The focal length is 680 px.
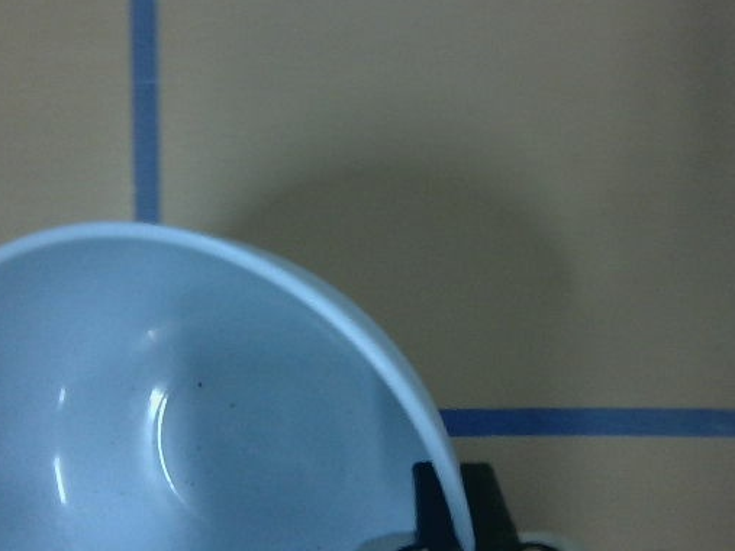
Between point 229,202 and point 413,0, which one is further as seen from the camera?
point 229,202

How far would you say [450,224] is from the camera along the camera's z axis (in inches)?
8.87

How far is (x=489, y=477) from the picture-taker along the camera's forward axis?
0.141 meters

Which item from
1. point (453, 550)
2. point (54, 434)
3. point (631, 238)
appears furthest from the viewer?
point (631, 238)

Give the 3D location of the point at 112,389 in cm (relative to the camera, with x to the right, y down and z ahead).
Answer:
(-7.2, 3.2, 19.8)

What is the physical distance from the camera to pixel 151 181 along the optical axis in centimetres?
23.8

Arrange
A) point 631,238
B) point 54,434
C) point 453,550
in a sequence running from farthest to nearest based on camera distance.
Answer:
point 631,238, point 54,434, point 453,550

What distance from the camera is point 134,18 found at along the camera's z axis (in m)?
0.226

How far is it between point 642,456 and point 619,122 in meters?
0.111

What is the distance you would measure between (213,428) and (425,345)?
0.238 ft

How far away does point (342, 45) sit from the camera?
218 mm

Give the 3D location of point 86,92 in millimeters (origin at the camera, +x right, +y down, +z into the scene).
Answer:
(-94, -61, 231)

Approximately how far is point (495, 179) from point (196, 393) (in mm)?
115

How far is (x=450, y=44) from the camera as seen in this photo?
0.698 ft

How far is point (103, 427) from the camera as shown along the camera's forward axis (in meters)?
0.199

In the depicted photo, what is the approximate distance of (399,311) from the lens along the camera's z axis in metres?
0.230

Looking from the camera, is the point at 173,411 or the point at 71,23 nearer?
the point at 173,411

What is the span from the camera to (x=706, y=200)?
21.2 centimetres

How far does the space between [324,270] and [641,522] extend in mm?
139

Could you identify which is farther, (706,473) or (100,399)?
(706,473)

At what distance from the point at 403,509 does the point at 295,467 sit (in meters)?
0.037

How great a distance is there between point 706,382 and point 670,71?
0.101 meters

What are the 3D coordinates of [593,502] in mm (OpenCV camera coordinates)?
(77, 78, 230)
